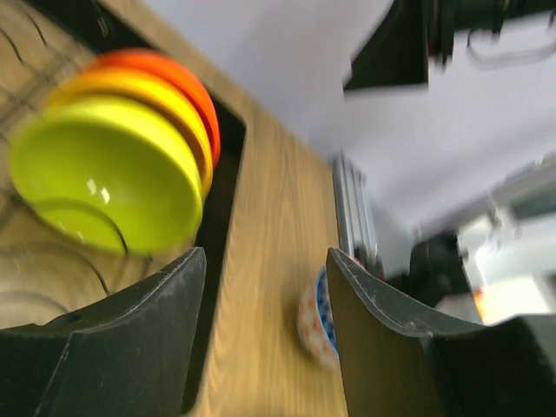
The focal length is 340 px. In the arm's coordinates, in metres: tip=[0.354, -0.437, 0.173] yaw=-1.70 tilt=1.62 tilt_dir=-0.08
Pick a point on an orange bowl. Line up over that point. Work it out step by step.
Orange bowl: at (149, 61)
Spot straight below the gripper: (121, 352)
Error right in the picture ≈ -0.079 m (as if seen from straight overhead; perspective puts the point's pixel right of the landing spot)
Error up in the picture ≈ 0.137 m
Picture right, in the arm's axes = (cos(yaw), sin(yaw)) = (cos(-1.70), sin(-1.70)) = (-0.129, -0.992)
Picture up, in the arm's axes = (-sin(yaw), cos(yaw)) = (0.992, -0.129)
Move = error right × picture right + error up × picture up = -0.079 × (-0.129, -0.992) + 0.137 × (0.992, -0.129) = (0.146, 0.061) m
Target = tip + move = (0.354, -0.437) + (0.146, 0.061) = (0.500, -0.376) m
Distance to move = √(0.146² + 0.061²) = 0.158 m
Lined up before moving (within 0.02 m)? 0.158 ≥ 0.02, so no
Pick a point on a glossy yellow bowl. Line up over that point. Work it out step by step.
Glossy yellow bowl: at (101, 164)
Spot straight below the gripper: (121, 352)
Error right in the picture ≈ -0.071 m
Error up in the picture ≈ 0.066 m
Picture right, in the arm's axes = (cos(yaw), sin(yaw)) = (cos(-1.70), sin(-1.70)) = (-0.129, -0.992)
Picture up, in the arm's axes = (-sin(yaw), cos(yaw)) = (0.992, -0.129)
Move = error right × picture right + error up × picture up = -0.071 × (-0.129, -0.992) + 0.066 × (0.992, -0.129) = (0.075, 0.062) m
Target = tip + move = (0.354, -0.437) + (0.075, 0.062) = (0.429, -0.375) m
Distance to move = √(0.075² + 0.062²) = 0.097 m
Lined up before moving (within 0.02 m)? 0.097 ≥ 0.02, so no
